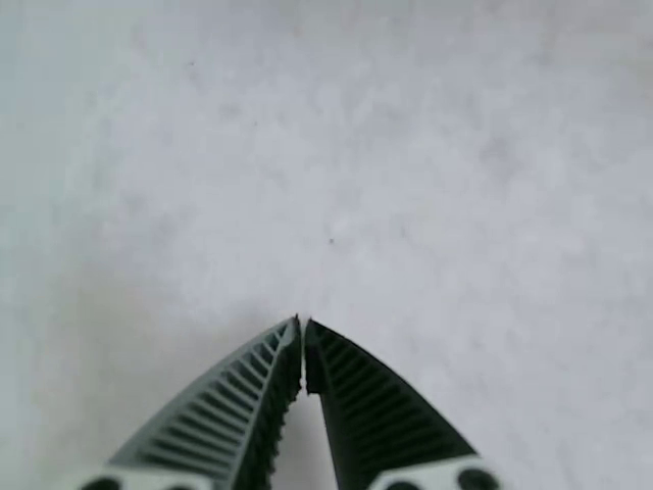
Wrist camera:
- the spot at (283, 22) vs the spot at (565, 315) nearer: The spot at (565, 315)
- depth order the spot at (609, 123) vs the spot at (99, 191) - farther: The spot at (99, 191)
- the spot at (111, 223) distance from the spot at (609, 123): 0.15 m
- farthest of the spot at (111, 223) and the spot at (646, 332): The spot at (111, 223)
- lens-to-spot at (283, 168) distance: 0.15 m
